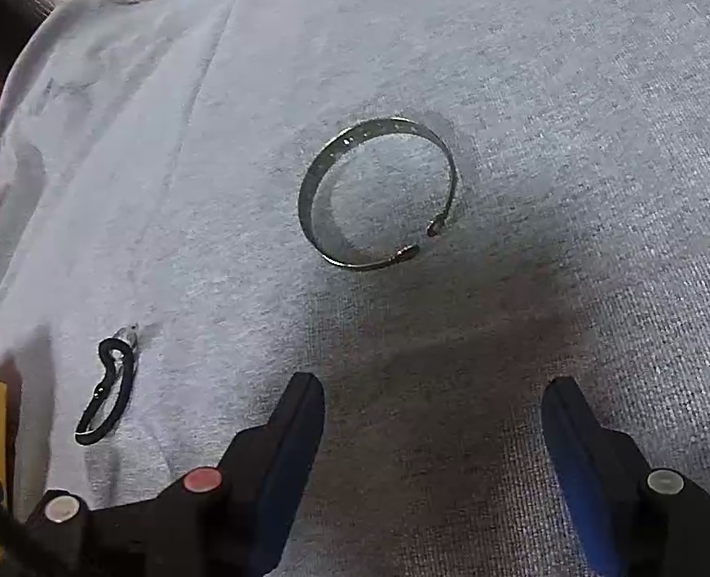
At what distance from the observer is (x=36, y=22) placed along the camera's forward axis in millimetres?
821

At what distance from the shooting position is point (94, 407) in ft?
0.805

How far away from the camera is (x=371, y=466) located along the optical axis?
149 mm

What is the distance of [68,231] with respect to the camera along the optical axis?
0.376 meters

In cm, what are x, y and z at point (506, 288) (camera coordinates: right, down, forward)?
(4.6, 0.0, 14.8)

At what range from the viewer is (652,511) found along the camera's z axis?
0.066 m

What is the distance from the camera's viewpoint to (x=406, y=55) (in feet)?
0.703

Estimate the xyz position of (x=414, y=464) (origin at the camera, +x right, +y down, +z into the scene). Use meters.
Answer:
(0.016, 0.052, 0.142)

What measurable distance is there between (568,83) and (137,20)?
564 mm

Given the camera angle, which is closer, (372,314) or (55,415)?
(372,314)

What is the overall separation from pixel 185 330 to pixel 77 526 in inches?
6.16

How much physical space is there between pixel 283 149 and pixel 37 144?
1.527 feet

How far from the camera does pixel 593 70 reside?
15.8cm

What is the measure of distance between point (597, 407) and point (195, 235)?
7.87 inches

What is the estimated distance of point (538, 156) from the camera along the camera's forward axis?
15.8 cm

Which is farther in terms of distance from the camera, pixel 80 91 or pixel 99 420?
pixel 80 91

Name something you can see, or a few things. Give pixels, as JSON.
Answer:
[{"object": "black bracelet", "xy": [109, 387]}, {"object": "silver open bangle", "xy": [376, 190]}]

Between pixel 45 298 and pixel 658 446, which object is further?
pixel 45 298
